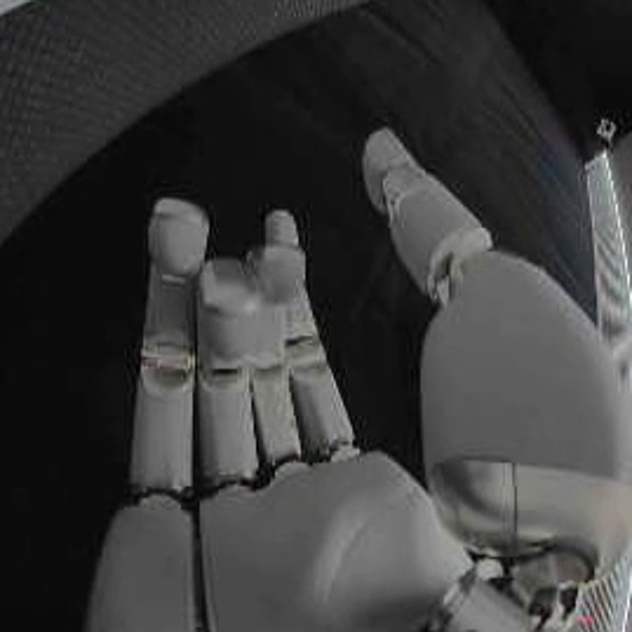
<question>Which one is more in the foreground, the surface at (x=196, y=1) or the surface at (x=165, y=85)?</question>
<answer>surface at (x=196, y=1)</answer>
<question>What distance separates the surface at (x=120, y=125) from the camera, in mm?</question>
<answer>255</answer>
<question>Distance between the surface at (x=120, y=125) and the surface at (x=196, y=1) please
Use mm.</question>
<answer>117</answer>
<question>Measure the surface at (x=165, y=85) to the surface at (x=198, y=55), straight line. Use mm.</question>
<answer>44</answer>
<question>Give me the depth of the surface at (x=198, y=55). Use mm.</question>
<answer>279</answer>
